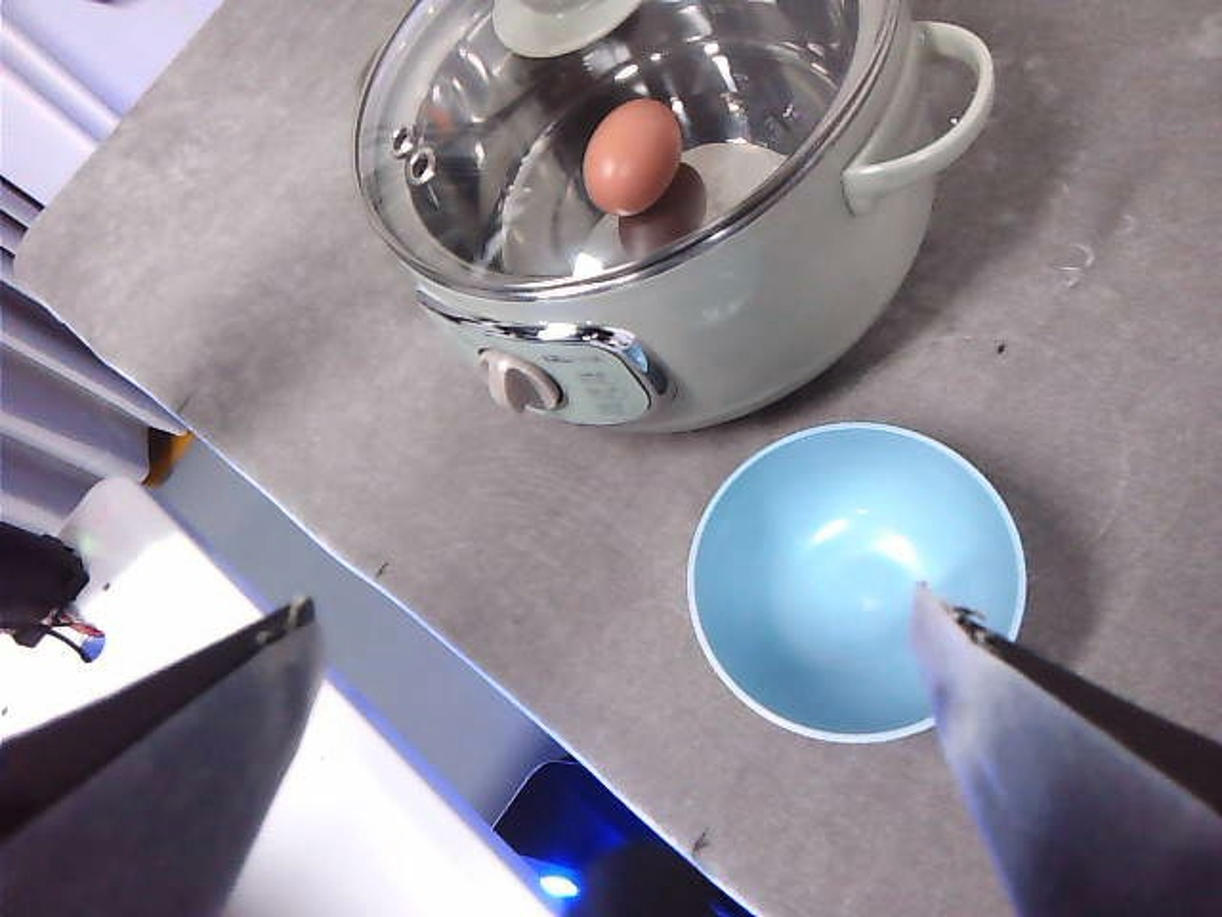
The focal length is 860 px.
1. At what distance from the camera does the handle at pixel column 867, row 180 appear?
Close to 30.6 centimetres.
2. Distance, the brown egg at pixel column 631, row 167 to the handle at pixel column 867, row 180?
13.0 centimetres
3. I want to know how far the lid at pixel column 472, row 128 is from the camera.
41.2 centimetres or so.
